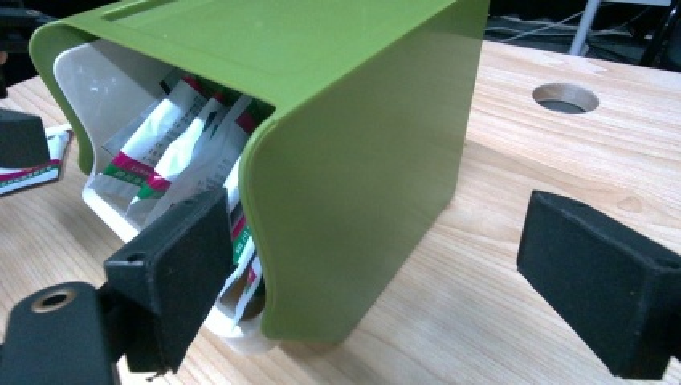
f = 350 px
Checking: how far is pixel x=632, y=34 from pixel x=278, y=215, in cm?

209.0

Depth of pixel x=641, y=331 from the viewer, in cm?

6.2

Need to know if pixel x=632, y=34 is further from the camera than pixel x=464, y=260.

yes

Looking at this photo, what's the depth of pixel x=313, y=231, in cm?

10.3

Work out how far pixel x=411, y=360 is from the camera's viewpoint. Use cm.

15.8

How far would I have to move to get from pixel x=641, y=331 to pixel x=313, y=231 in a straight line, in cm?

7.5

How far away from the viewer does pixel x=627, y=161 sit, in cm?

23.3

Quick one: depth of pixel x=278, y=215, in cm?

8.7

